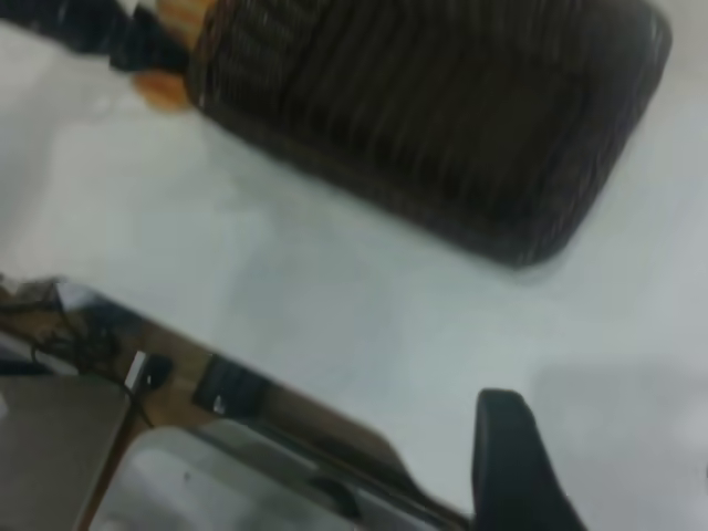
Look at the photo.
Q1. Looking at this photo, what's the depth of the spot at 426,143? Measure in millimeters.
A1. 538 mm

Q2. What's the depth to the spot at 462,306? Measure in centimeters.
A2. 52.2 cm

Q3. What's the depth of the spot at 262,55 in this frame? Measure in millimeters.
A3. 562 mm

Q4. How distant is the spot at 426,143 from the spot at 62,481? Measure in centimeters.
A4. 112.9 cm

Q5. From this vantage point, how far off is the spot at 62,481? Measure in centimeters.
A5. 132.9 cm

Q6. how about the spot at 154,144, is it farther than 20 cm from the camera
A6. yes

